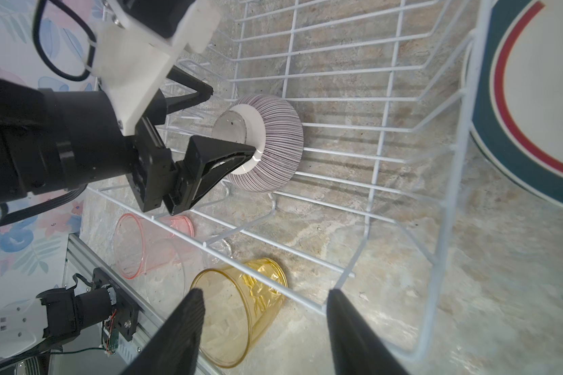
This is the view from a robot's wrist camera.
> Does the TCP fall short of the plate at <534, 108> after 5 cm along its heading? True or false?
True.
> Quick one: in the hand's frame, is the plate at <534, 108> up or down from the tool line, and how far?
5.4 cm up.
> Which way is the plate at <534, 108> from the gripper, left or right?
Right.
